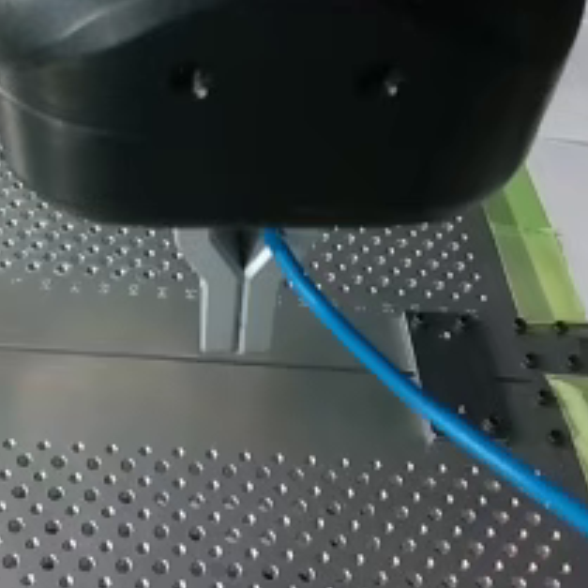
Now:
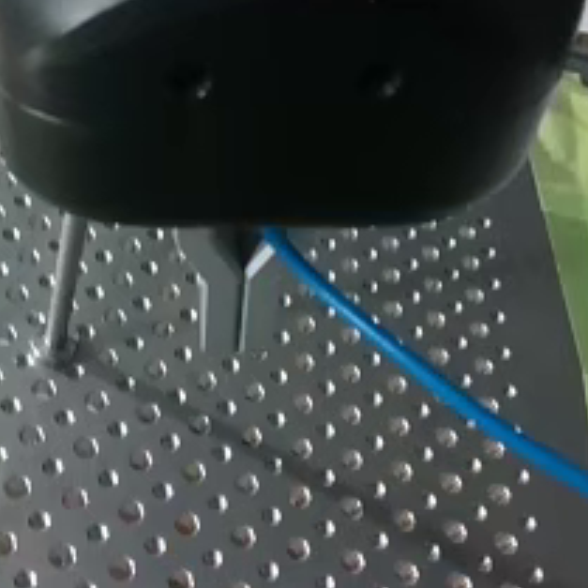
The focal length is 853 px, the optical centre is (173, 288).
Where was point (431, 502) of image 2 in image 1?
out of view
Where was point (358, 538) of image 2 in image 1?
out of view
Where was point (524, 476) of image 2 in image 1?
out of view
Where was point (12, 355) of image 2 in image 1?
out of view
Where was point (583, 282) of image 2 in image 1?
out of view
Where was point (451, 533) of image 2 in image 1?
out of view
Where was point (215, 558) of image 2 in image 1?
out of view
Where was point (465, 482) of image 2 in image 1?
out of view
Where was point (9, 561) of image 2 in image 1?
out of view
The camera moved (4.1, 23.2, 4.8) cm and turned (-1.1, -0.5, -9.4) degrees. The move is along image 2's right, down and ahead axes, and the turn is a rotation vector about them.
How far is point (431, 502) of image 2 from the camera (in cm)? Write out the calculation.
Match in image 1: out of view, so can't triangulate
Estimated depth ≈ 32.7 cm
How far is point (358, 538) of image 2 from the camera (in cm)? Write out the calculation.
Match in image 1: out of view, so can't triangulate
Estimated depth ≈ 30.8 cm
